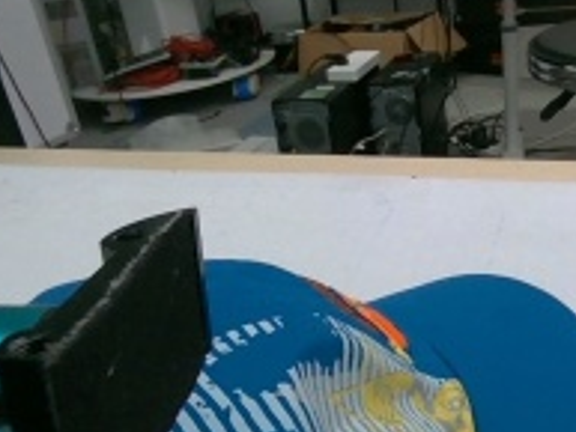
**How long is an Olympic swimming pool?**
An Olympic swimming pool is 50 metres long.

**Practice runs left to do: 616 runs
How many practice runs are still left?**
There are 616 practice runs left.

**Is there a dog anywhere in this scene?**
No, there is no dog in view.

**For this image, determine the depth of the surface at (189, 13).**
Approximately 3.35 m.

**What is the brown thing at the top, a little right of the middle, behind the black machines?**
An open cardboard box.

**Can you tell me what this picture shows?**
A black gripper part reaches over a blue patterned item on a white table, with a cluttered room of electronics and a cardboard box behind it.

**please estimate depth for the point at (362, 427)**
Approximately 0.15 m.

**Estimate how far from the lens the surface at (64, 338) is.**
Approximately 0.07 m.

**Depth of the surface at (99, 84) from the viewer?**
Approximately 3.13 m.

